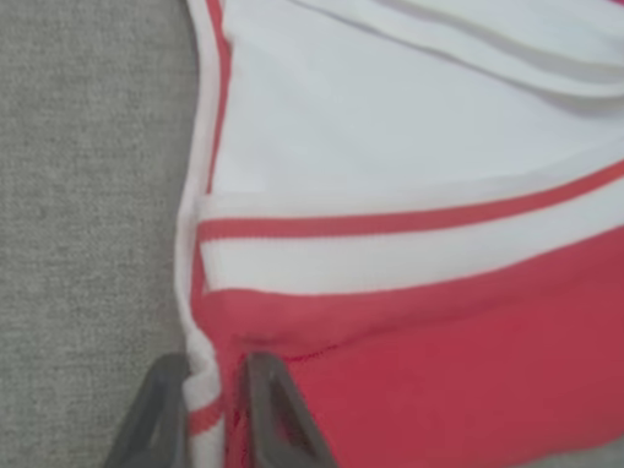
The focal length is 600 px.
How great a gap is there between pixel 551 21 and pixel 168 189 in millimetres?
96

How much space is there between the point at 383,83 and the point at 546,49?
0.04 m

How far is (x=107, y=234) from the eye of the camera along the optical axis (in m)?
0.12

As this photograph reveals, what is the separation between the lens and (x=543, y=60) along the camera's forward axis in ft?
0.48

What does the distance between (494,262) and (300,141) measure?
1.83 inches

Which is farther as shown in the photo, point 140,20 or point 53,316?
point 140,20

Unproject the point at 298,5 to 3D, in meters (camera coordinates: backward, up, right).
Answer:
(-0.142, 0.051, -0.003)

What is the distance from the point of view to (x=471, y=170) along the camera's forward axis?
13.7 centimetres

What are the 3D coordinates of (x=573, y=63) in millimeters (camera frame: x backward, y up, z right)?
(-148, 38, 58)

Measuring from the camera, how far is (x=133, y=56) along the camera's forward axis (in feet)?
0.46

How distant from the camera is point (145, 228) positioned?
123 mm

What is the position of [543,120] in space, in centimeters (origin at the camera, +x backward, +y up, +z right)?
(-14.7, 2.5, 5.1)

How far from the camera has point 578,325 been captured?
0.13 m

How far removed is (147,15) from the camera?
145 mm

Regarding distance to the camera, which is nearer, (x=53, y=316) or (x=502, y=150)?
(x=53, y=316)

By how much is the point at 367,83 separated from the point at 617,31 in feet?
0.21

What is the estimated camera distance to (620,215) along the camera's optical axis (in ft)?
0.47

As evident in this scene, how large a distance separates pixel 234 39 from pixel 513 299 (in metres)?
0.08

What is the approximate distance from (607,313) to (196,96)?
3.92 inches

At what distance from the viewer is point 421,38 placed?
144 mm
